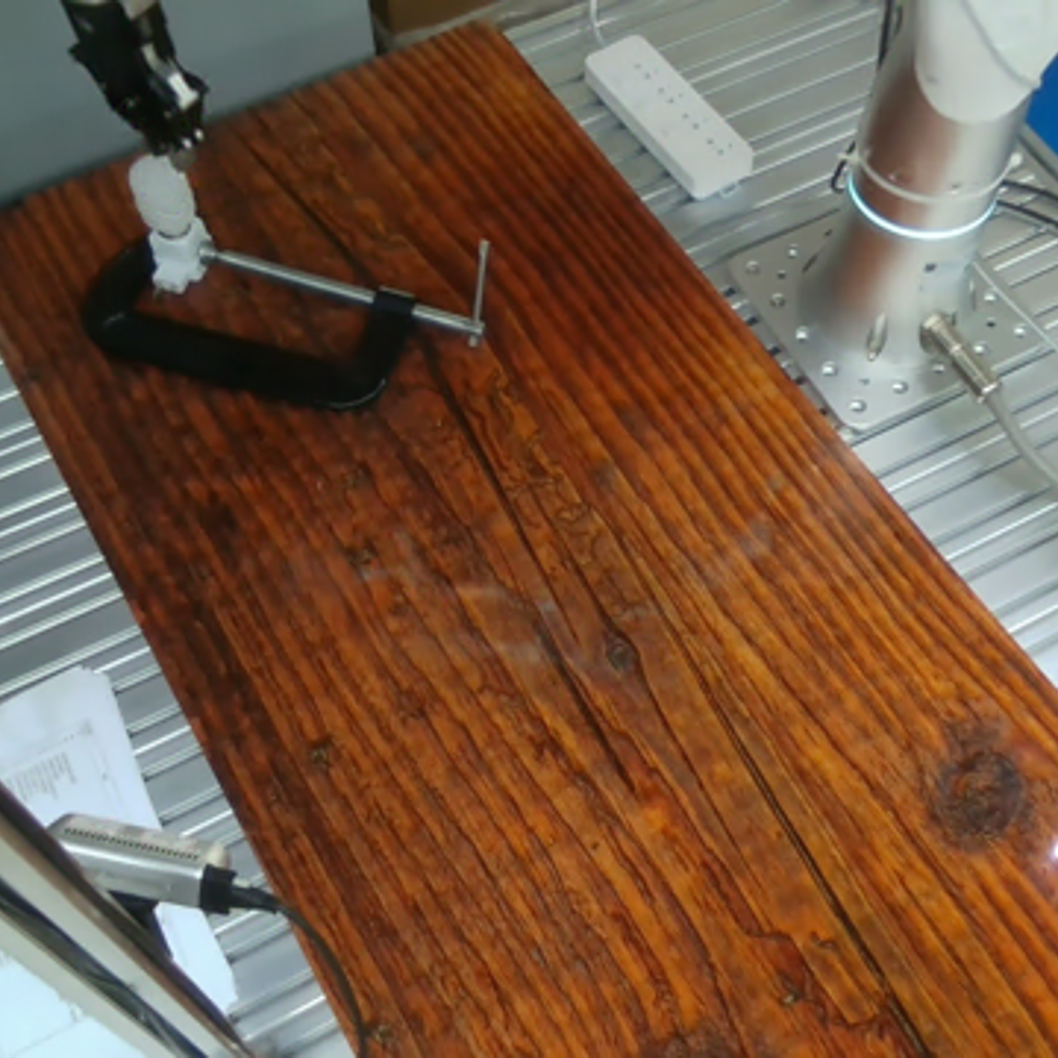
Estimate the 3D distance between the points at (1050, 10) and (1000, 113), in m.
0.097
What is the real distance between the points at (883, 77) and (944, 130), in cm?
6.7
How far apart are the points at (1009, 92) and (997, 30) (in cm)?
6.6
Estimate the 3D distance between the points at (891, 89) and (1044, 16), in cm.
13.4
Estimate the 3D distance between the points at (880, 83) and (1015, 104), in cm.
10.5
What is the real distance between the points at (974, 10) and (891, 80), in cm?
11.6
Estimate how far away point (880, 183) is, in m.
1.083
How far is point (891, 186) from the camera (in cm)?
107.5
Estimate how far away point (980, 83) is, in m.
0.964
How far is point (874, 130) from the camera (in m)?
1.060
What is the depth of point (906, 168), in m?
1.053
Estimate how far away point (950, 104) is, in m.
0.985
